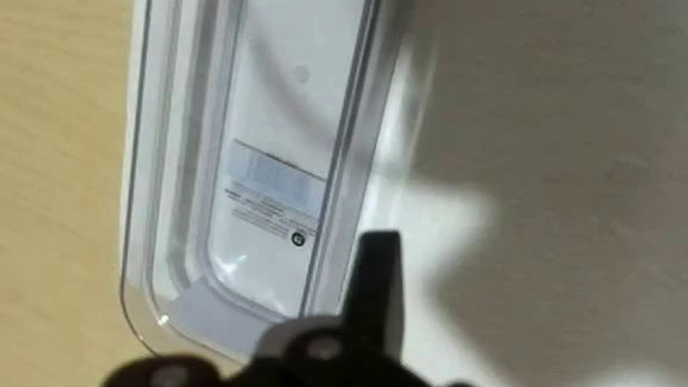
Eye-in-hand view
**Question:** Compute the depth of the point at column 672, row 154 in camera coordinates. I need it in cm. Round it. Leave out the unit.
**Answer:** 30

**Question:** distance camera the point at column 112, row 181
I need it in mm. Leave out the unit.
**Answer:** 430

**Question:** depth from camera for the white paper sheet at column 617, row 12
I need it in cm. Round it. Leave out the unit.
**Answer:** 29

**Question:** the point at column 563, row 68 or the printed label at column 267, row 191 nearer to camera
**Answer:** point at column 563, row 68

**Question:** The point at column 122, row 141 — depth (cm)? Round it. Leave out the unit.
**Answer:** 42

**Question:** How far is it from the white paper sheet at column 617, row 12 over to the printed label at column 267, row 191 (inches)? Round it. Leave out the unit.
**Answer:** 7

